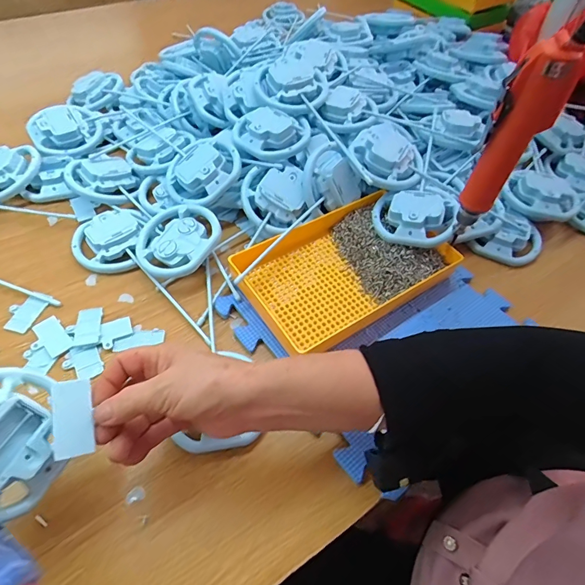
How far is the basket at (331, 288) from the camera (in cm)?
47.6
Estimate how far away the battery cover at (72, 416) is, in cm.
28.1
